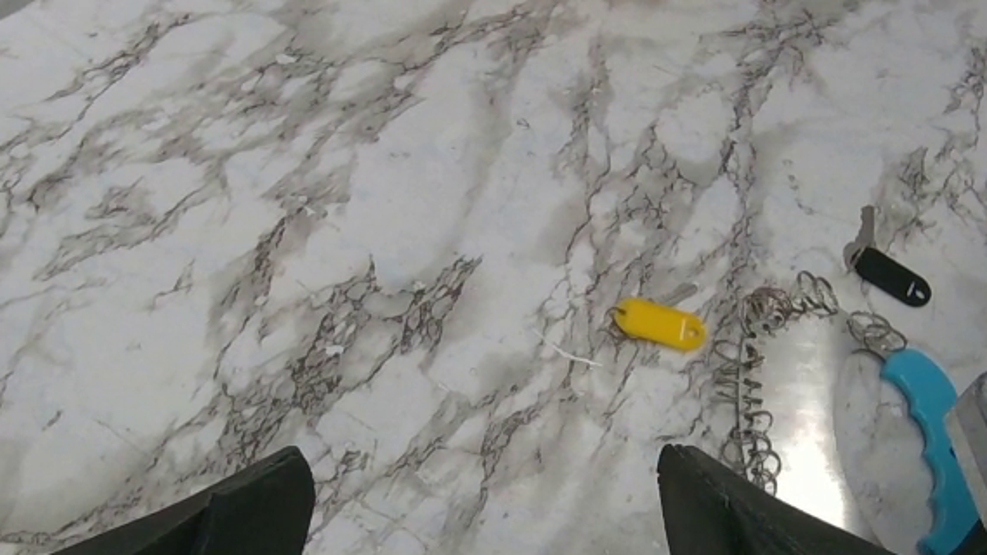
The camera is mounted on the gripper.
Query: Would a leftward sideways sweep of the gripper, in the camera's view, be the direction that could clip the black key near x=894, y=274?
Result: no
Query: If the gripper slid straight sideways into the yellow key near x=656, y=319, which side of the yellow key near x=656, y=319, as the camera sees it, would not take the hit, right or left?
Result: right
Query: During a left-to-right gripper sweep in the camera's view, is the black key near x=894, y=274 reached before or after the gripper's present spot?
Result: after
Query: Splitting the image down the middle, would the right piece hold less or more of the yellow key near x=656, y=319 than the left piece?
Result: more
